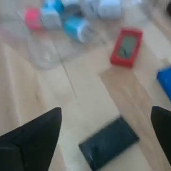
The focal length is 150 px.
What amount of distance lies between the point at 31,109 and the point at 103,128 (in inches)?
4.74

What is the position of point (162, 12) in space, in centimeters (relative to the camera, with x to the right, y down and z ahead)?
(14.8, -14.1, 28.7)

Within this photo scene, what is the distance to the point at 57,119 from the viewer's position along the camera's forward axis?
9.6cm

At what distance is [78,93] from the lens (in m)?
0.239

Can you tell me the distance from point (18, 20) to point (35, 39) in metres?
0.093

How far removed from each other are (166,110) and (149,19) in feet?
0.812

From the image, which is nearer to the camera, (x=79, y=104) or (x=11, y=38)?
(x=79, y=104)

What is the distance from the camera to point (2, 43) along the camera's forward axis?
34.1 cm

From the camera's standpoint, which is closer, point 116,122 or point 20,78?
point 116,122

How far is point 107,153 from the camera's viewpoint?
6.84 inches

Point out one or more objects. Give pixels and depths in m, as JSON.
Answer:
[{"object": "flat black rectangle", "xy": [109, 143], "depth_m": 0.179}]

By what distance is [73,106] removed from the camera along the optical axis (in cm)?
22.9

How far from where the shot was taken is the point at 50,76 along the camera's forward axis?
0.267 metres

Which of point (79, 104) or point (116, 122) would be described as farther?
point (79, 104)

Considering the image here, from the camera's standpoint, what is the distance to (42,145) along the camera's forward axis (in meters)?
0.077

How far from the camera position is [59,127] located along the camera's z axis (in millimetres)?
100

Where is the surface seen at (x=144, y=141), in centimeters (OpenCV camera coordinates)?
(7.3, 7.0, 18.5)

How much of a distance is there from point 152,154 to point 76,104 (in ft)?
0.392
